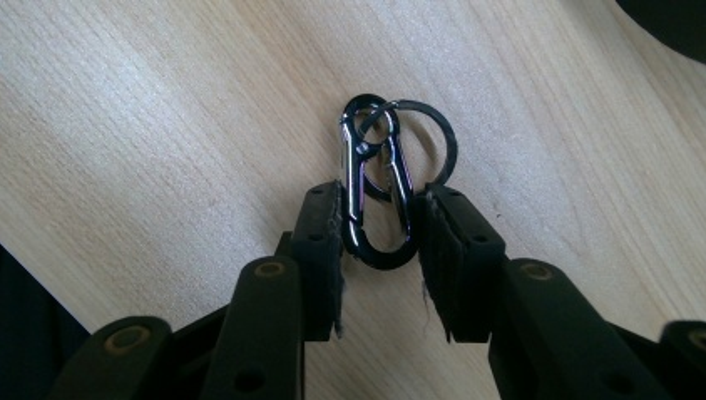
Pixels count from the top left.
Of the black carabiner near (355, 196) and pixel (509, 220), the lower depth value goes to the black carabiner near (355, 196).
The range from the camera to pixel (375, 375) is 11.7 cm.
Between pixel (517, 288) and pixel (517, 148), the more distant from the lens is pixel (517, 148).
